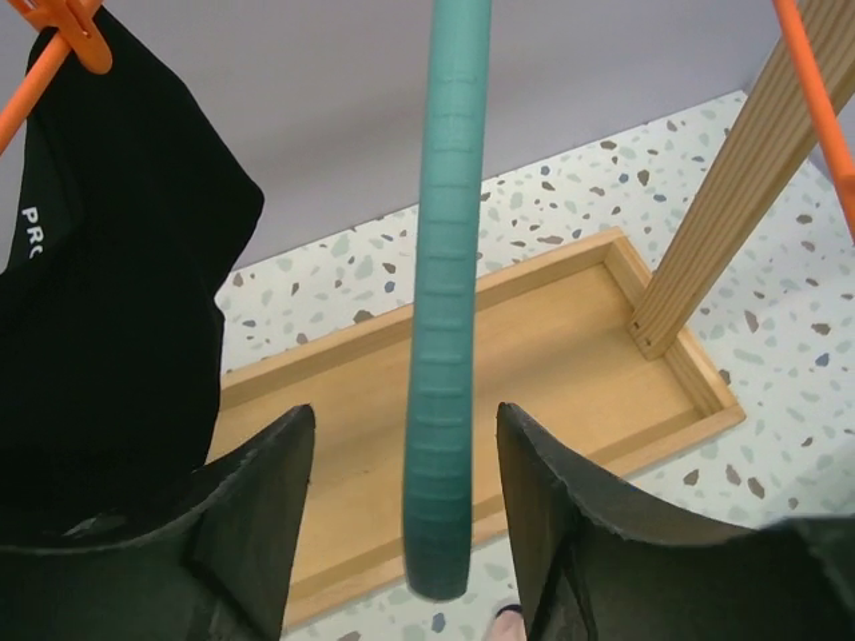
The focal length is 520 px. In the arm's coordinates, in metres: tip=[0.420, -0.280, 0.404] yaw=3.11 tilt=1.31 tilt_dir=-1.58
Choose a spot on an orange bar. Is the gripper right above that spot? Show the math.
Orange bar: at (832, 140)
Spot straight below the gripper: (450, 534)
Gap right in the image ≈ 0.150 m
Gap up in the image ≈ 0.095 m
Image right, in the arm's axes = (cos(yaw), sin(yaw)) = (cos(3.11), sin(3.11)) = (-1.000, 0.032)
Image up, in the arm's axes = (-sin(yaw), cos(yaw)) = (-0.032, -1.000)
Move = gap right × image right + gap up × image up = 0.150 × (-1.000, 0.032) + 0.095 × (-0.032, -1.000) = (-0.153, -0.090) m
Goal = tip + move = (0.420, -0.280) + (-0.153, -0.090) = (0.267, -0.370) m
Length of the move = √((-0.153)² + (-0.090)²) = 0.178 m
Lined up (within 0.02 m)? 0.178 ≥ 0.02, so no
